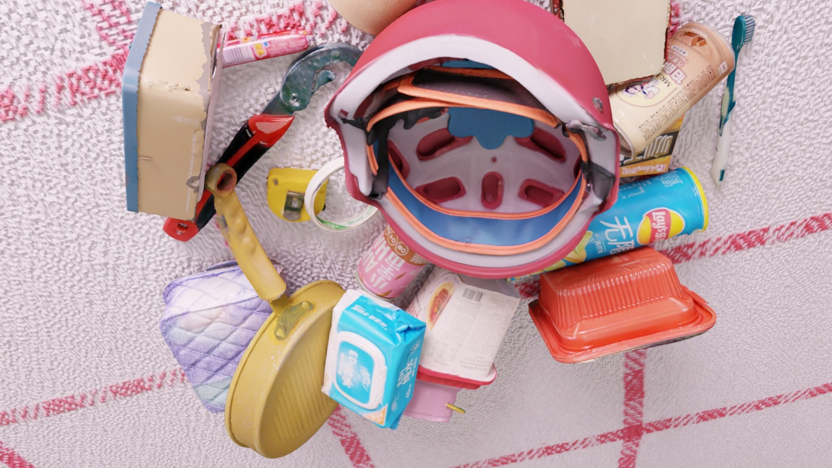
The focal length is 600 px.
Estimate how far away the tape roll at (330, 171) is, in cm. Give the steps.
Edge pixels: (318, 170), (355, 227)
Real size across the view ≈ 6.7 cm
Size in the image = √((355 - 318)² + (227 - 170)²) = 68 px
Depth = focal length · real size / size in the image = 600 · 6.7 / 68 = 59.1 cm
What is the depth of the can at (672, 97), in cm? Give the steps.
Edge pixels: (618, 137), (725, 40)
Real size across the view ≈ 12.7 cm
Size in the image = √((725 - 618)² + (137 - 40)²) = 144 px
Depth = focal length · real size / size in the image = 600 · 12.7 / 144 = 52.9 cm
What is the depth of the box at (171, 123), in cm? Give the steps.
Edge pixels: (180, 13), (150, 213)
Real size across the view ≈ 15.7 cm
Size in the image = √((180 - 150)² + (213 - 13)²) = 202 px
Depth = focal length · real size / size in the image = 600 · 15.7 / 202 = 46.6 cm
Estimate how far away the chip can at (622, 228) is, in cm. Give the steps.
Edge pixels: (536, 274), (705, 227)
Real size across the view ≈ 18.6 cm
Size in the image = √((705 - 536)² + (274 - 227)²) = 175 px
Depth = focal length · real size / size in the image = 600 · 18.6 / 175 = 63.8 cm
